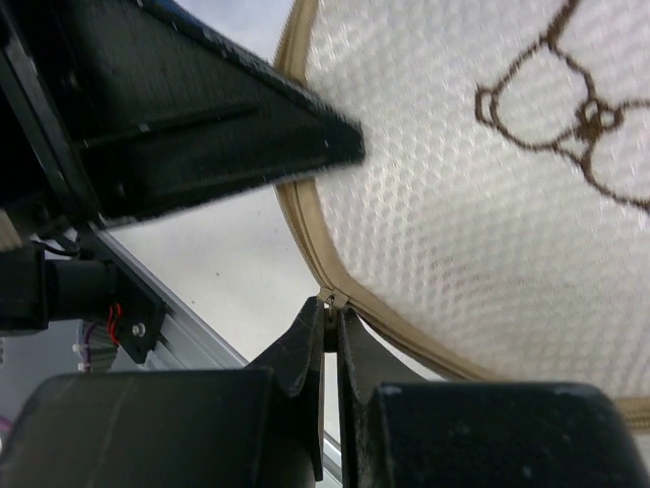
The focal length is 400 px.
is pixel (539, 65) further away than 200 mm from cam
no
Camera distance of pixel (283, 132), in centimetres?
Close to 12.0 cm.
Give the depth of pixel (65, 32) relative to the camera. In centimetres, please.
About 10.2 cm from the camera.
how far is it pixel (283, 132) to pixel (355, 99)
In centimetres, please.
It's about 2.5 cm.
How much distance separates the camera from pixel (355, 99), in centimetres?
12.2 cm.
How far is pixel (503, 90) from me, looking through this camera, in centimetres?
Roughly 10.8 cm from the viewpoint.
